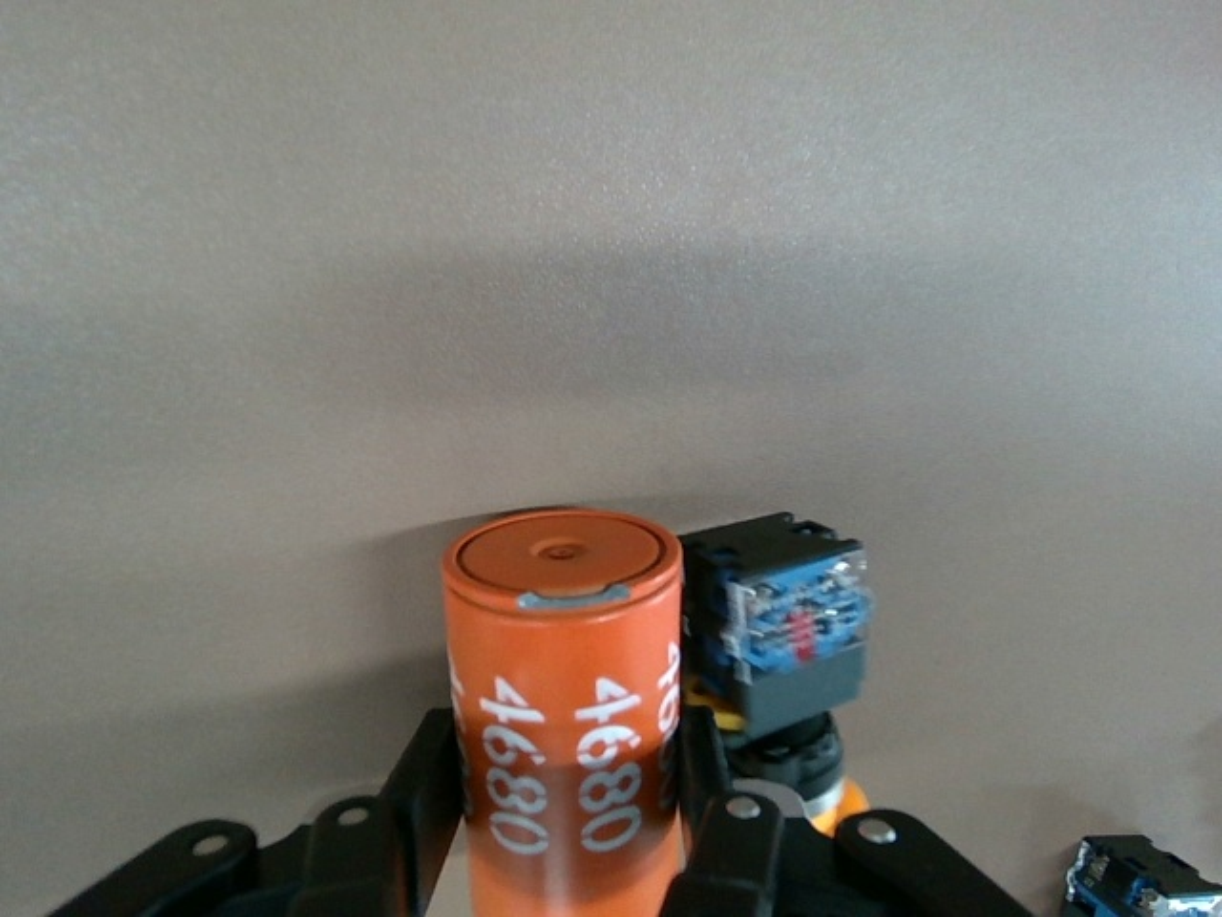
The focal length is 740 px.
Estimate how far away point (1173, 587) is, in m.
0.242
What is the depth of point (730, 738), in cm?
16.2
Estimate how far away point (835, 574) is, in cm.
16.1
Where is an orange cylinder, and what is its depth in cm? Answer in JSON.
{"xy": [562, 597], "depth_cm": 12.5}
